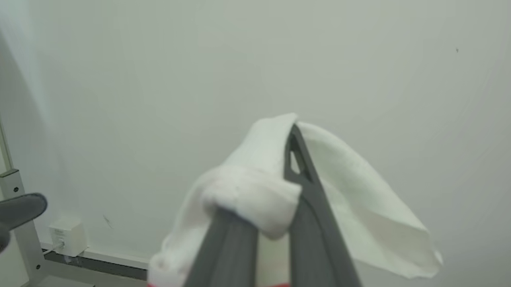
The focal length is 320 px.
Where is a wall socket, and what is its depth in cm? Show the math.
Location: (66, 235)
Opposite edges: (64, 216), (72, 257)
Size in the image = √((72 - 64)² + (257 - 216)²) = 42 px
Actual size ≈ 12.1 cm
Distance from the camera = focal length × actual size / size in the image = 320 × 12.1 / 42 = 92.2 cm
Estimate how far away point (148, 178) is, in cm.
82.8
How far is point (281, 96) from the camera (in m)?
0.66
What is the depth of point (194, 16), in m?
0.68
